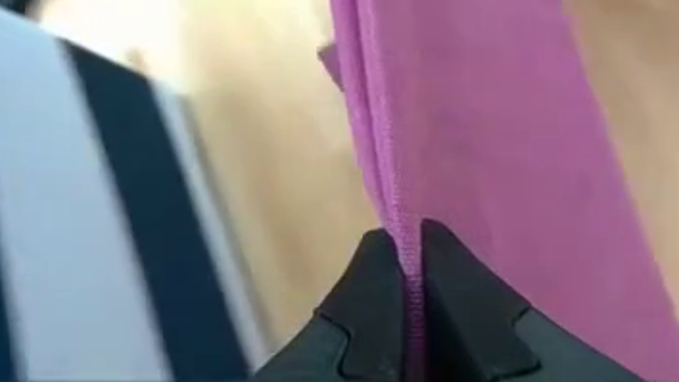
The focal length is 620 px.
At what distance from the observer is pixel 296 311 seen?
1.124 ft

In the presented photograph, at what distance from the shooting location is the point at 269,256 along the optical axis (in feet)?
1.175

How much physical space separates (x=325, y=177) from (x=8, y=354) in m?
0.177

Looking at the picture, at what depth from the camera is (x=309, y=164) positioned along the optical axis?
0.346m

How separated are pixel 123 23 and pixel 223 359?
292 mm

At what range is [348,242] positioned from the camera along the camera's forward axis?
0.325m

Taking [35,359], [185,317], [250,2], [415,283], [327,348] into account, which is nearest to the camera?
[327,348]

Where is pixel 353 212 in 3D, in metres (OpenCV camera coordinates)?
(0.008, 0.010, 0.326)

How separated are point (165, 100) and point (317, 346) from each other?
14.19 inches

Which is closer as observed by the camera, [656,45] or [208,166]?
[656,45]

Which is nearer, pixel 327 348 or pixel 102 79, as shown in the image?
pixel 327 348

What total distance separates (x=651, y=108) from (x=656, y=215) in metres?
0.042

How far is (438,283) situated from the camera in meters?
0.083

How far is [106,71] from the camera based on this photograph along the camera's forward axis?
0.358m

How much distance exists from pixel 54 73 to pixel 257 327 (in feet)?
0.555

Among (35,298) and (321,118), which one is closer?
(35,298)

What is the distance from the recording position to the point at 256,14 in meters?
0.386

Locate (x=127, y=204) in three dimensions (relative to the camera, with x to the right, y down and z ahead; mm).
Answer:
(-103, 6, 306)

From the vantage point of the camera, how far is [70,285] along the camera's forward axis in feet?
0.806

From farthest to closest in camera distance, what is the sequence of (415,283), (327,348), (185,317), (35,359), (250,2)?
(250,2), (185,317), (35,359), (415,283), (327,348)

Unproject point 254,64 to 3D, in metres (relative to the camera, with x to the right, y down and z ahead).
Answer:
(-0.053, -0.079, 0.382)

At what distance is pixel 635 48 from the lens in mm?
247
